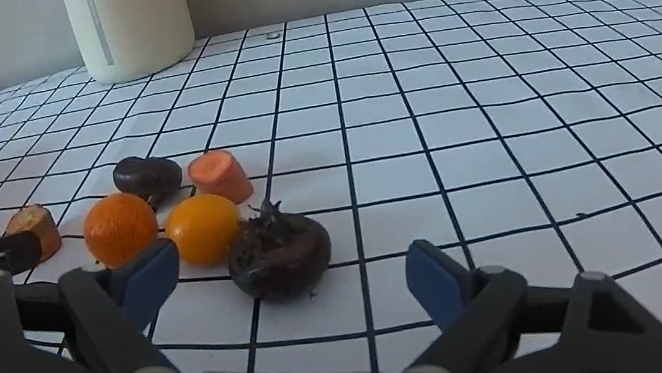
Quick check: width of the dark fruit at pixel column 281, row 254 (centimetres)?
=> 4
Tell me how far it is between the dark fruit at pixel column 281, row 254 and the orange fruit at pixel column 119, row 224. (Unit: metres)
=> 0.08
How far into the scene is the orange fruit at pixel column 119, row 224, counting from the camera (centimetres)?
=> 21
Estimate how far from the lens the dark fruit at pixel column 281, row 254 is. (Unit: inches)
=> 7
